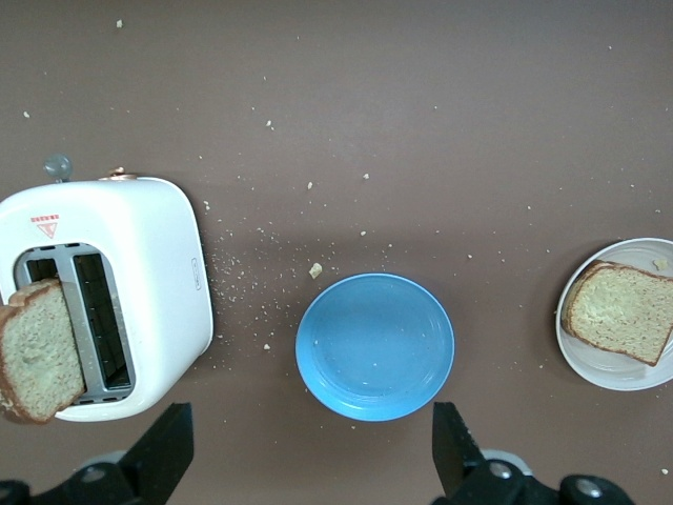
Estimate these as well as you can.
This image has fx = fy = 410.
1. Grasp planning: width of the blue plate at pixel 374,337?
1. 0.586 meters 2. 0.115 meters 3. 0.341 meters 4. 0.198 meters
4. 0.198 meters
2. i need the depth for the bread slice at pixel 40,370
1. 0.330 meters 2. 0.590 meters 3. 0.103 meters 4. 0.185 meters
1. 0.330 meters
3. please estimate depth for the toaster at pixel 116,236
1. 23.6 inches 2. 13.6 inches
2. 13.6 inches
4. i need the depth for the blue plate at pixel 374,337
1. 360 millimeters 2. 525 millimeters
2. 525 millimeters
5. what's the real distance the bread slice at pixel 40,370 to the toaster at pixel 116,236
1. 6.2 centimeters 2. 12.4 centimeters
2. 12.4 centimeters
